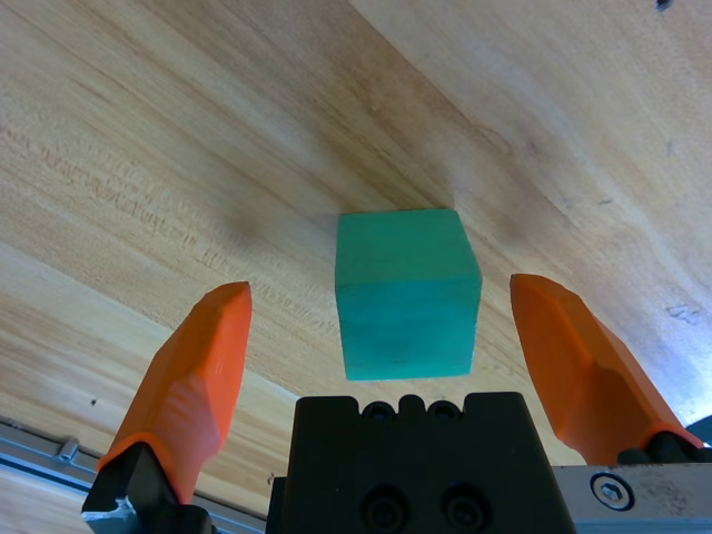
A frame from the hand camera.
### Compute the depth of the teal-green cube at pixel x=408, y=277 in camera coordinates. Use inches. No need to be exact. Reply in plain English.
Looking through the camera, the teal-green cube at pixel x=408, y=277 is about 5 in away.

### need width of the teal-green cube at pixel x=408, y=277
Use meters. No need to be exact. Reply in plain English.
A gripper closing on the teal-green cube at pixel x=408, y=277 needs an opening of about 0.04 m.

